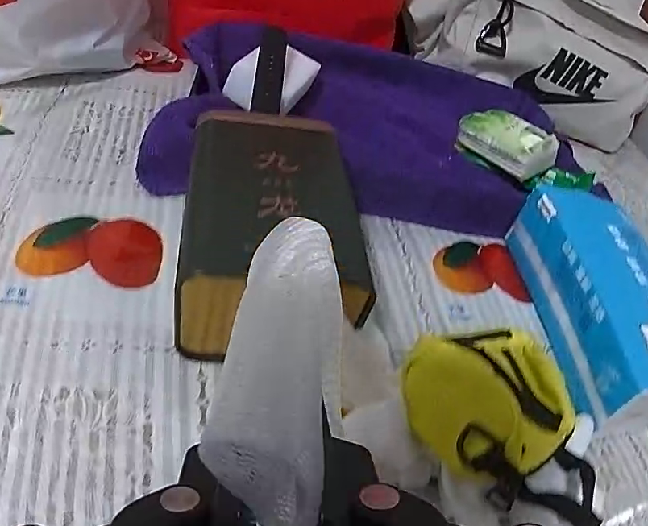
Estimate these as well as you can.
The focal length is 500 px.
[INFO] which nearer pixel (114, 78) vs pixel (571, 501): pixel (571, 501)
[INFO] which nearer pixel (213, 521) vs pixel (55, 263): pixel (213, 521)
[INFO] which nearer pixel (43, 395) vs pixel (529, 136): pixel (43, 395)
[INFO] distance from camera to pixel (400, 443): 18.3 cm
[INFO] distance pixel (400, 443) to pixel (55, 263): 19.5 cm
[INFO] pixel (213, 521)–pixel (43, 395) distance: 15.7 cm
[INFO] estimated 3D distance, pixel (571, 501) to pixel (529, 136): 29.0 cm
